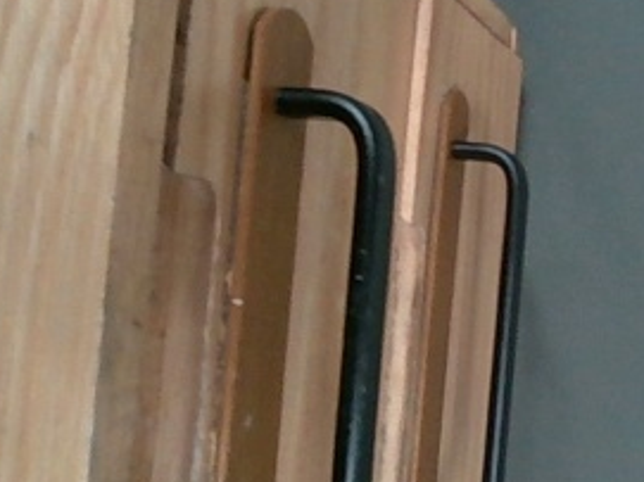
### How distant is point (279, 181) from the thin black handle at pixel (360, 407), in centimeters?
Approx. 6.1 centimeters.

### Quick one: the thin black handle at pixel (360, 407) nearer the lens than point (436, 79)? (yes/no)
Yes.

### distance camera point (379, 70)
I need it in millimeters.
Approx. 312 millimeters.

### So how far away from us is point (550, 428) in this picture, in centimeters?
Approx. 48.6 centimeters.

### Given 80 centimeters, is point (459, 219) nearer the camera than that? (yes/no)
Yes.

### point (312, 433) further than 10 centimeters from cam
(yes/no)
Yes.

